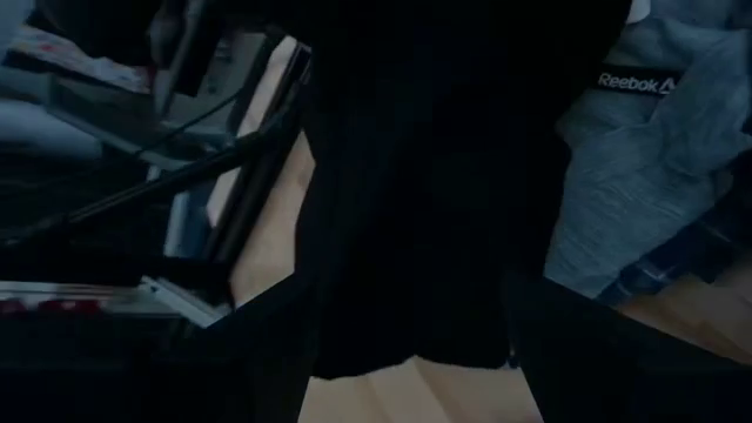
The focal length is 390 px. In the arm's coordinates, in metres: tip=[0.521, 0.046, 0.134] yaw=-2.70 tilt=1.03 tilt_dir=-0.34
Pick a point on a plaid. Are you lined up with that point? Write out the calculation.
Plaid: pixel (711, 242)
Spot straight below the gripper: (603, 300)
Error right in the image ≈ 0.050 m
Error up in the image ≈ 0.019 m
Image right, in the arm's axes = (cos(yaw), sin(yaw)) = (cos(-2.70), sin(-2.70)) = (-0.904, -0.427)
Image up, in the arm's axes = (-sin(yaw), cos(yaw)) = (0.427, -0.904)
Move = error right × image right + error up × image up = 0.050 × (-0.904, -0.427) + 0.019 × (0.427, -0.904) = (-0.037, -0.039) m
Target = tip + move = (0.521, 0.046) + (-0.037, -0.039) = (0.484, 0.007) m
Distance to move = √((-0.037)² + (-0.039)²) = 0.054 m
Lined up (within 0.02 m)? 0.054 ≥ 0.02, so no
